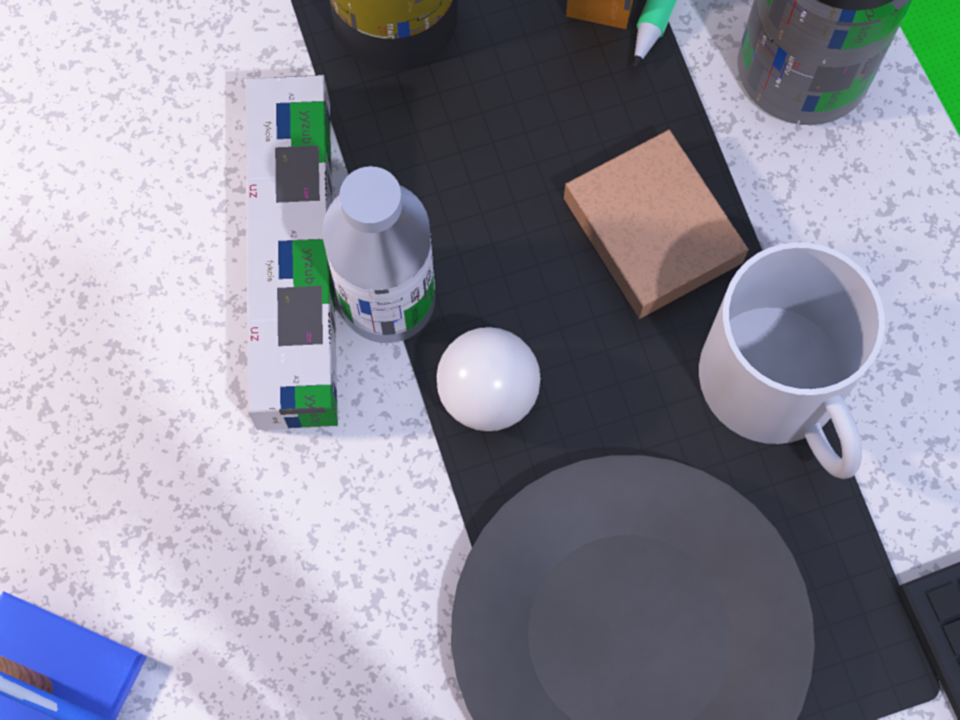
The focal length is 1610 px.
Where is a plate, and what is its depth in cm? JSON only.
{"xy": [631, 602], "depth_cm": 87.2}
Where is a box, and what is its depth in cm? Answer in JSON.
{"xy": [289, 254], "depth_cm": 89.7}
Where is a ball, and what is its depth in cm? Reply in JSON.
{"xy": [488, 379], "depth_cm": 85.7}
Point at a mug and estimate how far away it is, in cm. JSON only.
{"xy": [794, 343], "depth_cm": 91.7}
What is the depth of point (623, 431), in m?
0.906
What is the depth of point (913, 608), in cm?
86.3
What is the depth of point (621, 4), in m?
0.956
